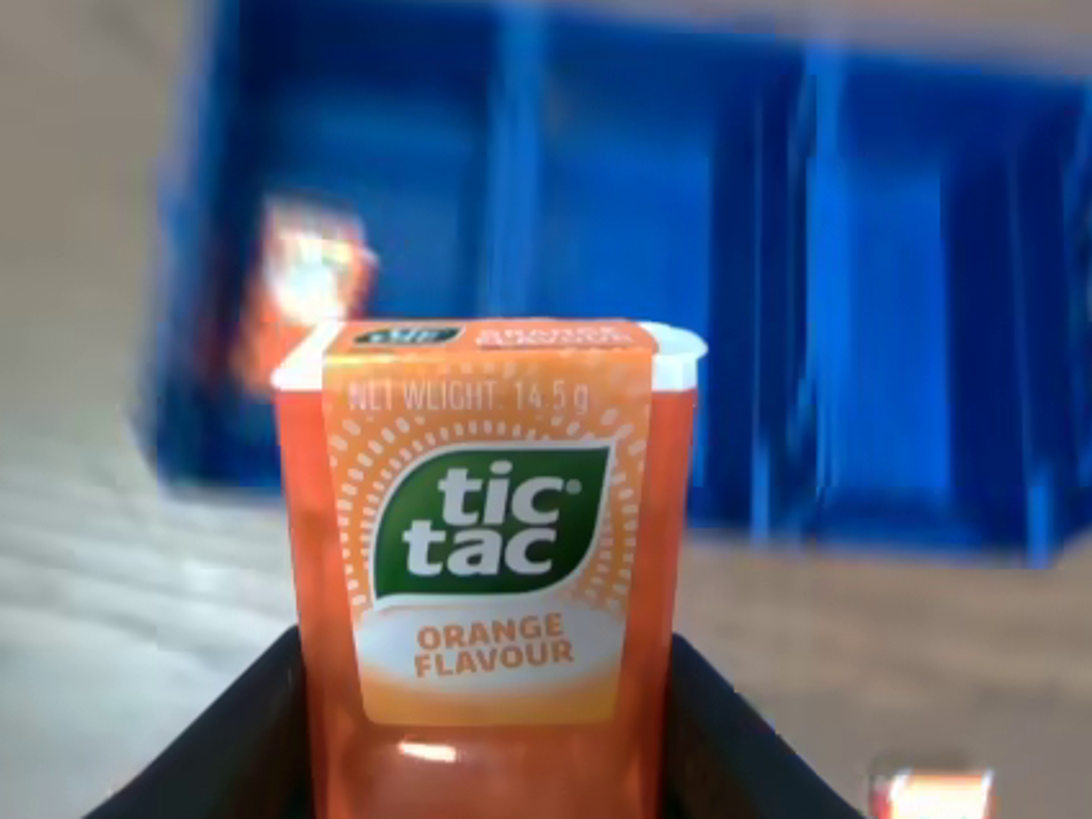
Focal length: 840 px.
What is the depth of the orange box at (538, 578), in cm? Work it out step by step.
Physical span ≈ 3.5 cm
Edges: (297, 578), (673, 578)
Apparent span = 673 - 297 = 376 px
Depth = focal length * physical span / apparent span = 840 * 3.5 / 376 = 7.8 cm
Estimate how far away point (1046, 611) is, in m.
0.322
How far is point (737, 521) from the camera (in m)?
0.276
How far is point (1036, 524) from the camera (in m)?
0.279
